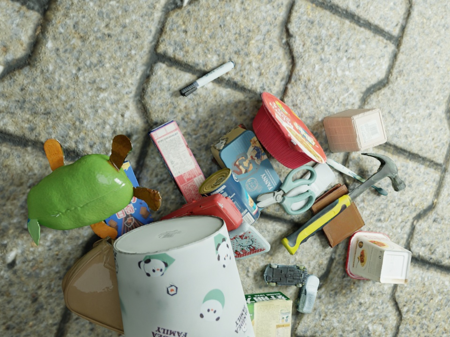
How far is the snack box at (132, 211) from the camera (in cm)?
84.5
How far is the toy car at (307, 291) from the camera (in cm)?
99.6
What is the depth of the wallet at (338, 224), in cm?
101.0
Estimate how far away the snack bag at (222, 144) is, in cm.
91.5
